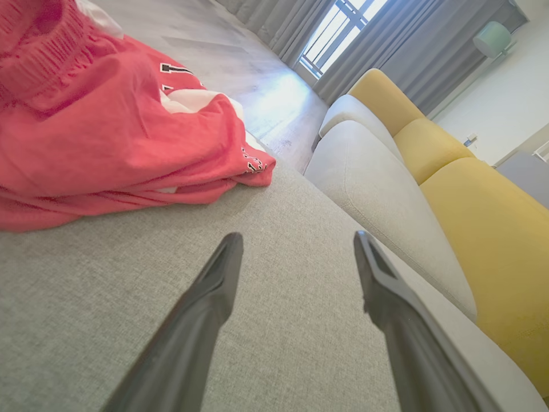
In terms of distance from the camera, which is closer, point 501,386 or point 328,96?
point 501,386

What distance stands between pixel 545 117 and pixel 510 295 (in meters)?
1.52

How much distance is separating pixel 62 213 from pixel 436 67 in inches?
156.23

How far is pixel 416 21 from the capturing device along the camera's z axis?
9.961ft

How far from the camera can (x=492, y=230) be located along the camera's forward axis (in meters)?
0.95

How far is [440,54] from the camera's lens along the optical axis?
10.159 feet

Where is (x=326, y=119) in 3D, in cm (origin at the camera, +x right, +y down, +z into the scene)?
(35.7, -58.4, 189.5)

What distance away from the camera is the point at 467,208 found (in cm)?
114.6

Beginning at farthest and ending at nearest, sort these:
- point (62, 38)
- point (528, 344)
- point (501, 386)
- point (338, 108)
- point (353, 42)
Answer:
1. point (353, 42)
2. point (338, 108)
3. point (528, 344)
4. point (501, 386)
5. point (62, 38)

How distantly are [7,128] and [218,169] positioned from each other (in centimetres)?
12.0

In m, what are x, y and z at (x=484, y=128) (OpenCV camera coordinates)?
(1.640, -0.613, 2.057)

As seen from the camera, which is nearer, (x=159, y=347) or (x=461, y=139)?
(x=159, y=347)

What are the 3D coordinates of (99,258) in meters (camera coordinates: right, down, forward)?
(-0.103, 0.031, 0.169)

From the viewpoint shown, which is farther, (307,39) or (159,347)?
(307,39)

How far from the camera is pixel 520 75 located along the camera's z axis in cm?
214.1

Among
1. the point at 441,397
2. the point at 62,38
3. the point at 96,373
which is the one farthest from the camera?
the point at 62,38

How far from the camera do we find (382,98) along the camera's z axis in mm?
2620

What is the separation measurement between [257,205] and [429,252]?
0.61 meters

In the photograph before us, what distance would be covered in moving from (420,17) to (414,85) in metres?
0.71

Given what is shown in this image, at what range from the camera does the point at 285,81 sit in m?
2.78

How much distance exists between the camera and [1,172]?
0.440 ft

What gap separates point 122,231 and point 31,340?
7.5 cm

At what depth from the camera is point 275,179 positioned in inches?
14.46
